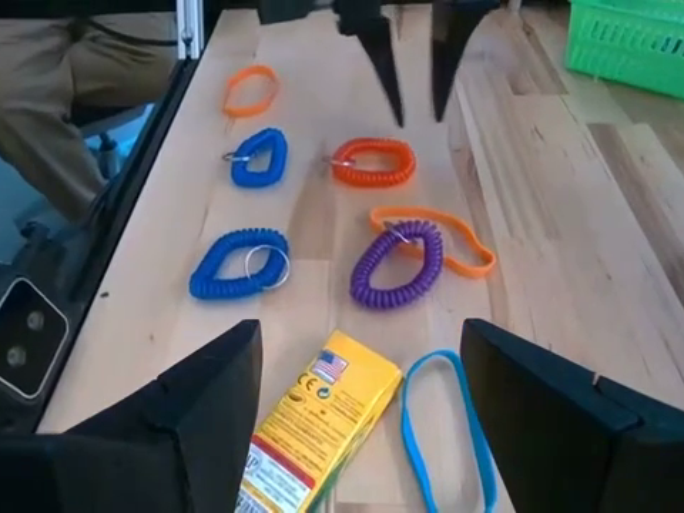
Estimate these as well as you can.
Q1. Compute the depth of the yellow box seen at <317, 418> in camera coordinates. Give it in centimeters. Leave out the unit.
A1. 19

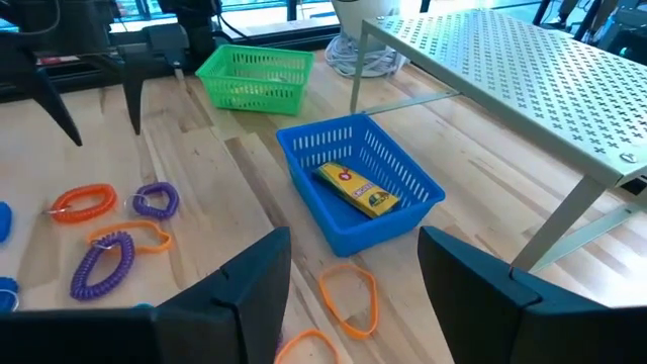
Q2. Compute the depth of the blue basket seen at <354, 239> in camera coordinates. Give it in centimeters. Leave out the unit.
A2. 28

